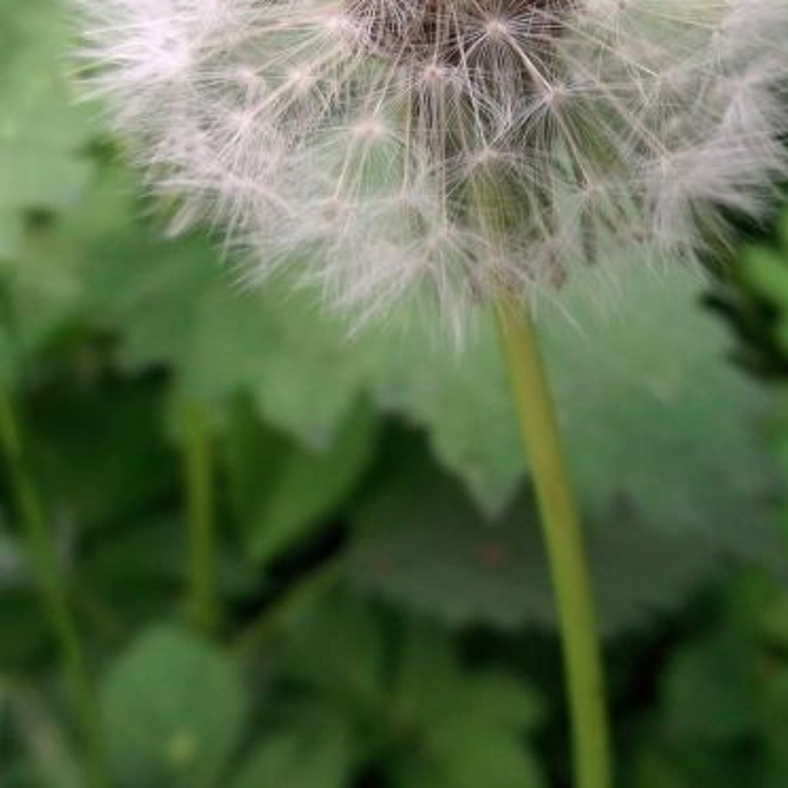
**Question:** Do you know how wide the green stem near [200, 515] is, in m?
**Answer:** About 0.003 m.

**Question:** Estimate the camera's range to the green stem near [200, 515]. [m]
**Answer:** About 0.204 m.

